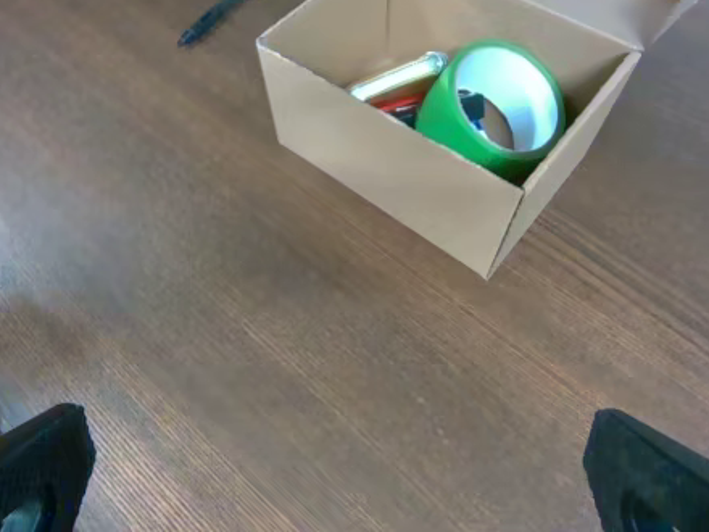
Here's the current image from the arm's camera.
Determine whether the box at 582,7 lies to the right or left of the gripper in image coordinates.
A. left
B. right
B. right
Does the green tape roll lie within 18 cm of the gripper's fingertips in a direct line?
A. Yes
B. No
B. No
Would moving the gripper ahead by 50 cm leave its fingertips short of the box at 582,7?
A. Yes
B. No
B. No
